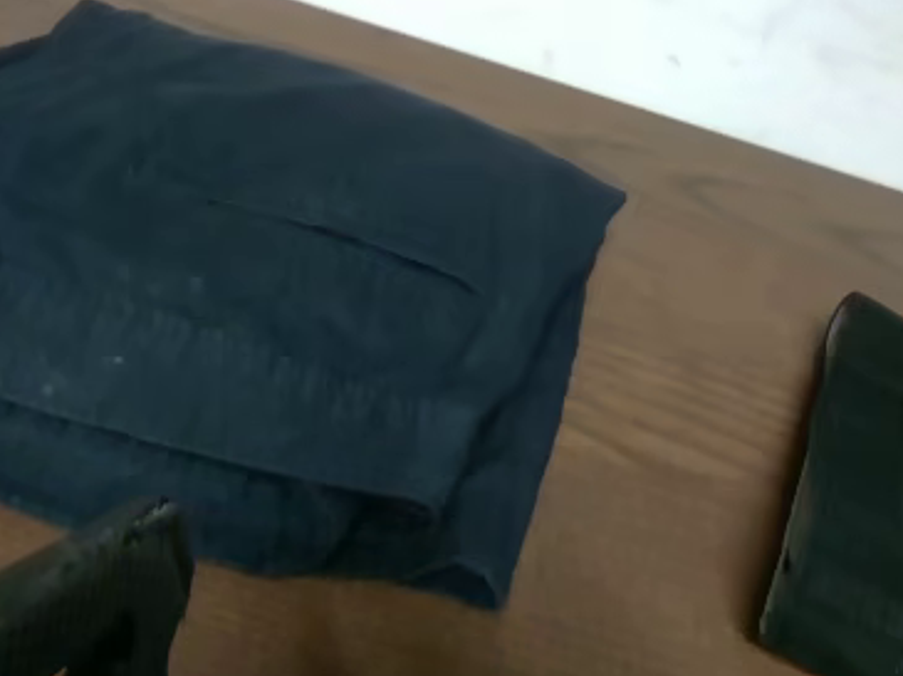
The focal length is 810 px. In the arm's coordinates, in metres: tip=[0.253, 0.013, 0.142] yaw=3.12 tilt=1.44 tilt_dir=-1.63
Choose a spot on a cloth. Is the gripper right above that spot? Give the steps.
Cloth: at (186, 273)
Going straight down, the gripper lands: below the picture
Gap right in the picture: about -0.100 m
Gap up in the picture: about 0.160 m
Picture right, in the arm's axes = (cos(yaw), sin(yaw)) = (cos(3.12), sin(3.12)) = (-1.000, 0.022)
Picture up, in the arm's axes = (-sin(yaw), cos(yaw)) = (-0.022, -1.000)
Move = gap right * picture right + gap up * picture up = -0.100 * (-1.000, 0.022) + 0.160 * (-0.022, -1.000) = (0.096, -0.162) m
Target = tip + move = (0.253, 0.013) + (0.096, -0.162) = (0.349, -0.149) m
Distance to move = sqrt(0.096^2 + (-0.162)^2) = 0.188 m
Lined up (within 0.02 m)? 0.188 >= 0.02, so no
